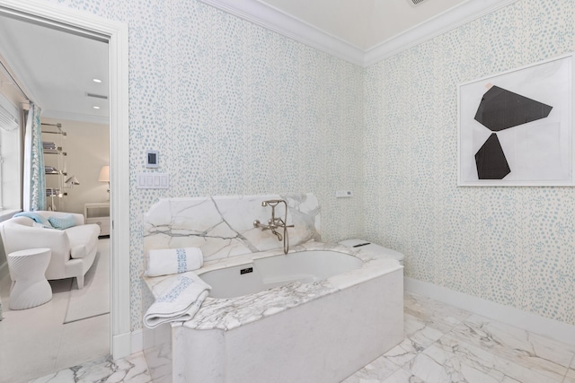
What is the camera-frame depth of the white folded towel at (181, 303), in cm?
114.6
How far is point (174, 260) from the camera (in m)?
1.675
